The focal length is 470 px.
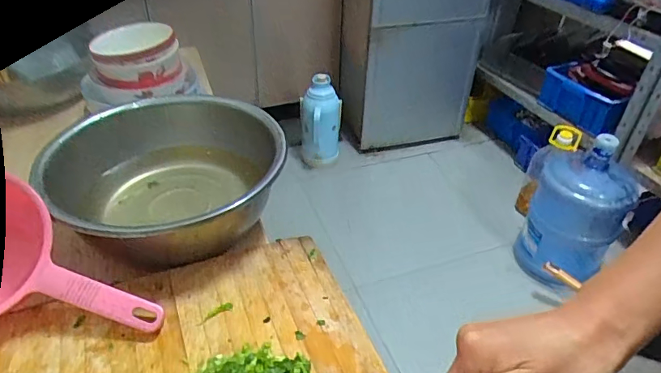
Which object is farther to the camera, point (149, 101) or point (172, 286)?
point (149, 101)

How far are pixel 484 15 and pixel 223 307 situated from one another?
6.366 ft

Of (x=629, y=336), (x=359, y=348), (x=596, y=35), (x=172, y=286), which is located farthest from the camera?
(x=596, y=35)

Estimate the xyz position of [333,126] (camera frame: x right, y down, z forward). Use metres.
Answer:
(0.011, -0.229, 1.779)

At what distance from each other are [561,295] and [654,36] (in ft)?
2.659

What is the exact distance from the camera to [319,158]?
1.826 metres

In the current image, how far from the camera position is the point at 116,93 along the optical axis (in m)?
0.694

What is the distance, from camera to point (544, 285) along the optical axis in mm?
1422

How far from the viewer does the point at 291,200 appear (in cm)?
181.1

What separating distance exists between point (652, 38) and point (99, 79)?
1488 millimetres

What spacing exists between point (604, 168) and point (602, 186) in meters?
0.051

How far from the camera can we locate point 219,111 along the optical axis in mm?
666

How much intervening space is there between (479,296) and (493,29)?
4.162 feet

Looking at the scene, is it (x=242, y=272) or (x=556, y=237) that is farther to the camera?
(x=556, y=237)

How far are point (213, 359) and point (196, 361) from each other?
2.4 cm

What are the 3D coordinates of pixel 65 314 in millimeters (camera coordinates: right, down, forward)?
(-265, 128, 469)

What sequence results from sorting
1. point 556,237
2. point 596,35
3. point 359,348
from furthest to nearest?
point 596,35, point 556,237, point 359,348

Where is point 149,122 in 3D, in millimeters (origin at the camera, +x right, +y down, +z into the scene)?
(-256, -90, 663)

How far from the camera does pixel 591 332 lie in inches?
9.85

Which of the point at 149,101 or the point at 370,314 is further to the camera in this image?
the point at 370,314

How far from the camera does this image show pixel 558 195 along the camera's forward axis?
55.55 inches

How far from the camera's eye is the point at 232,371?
405 millimetres

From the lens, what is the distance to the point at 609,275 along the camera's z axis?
27.8 cm
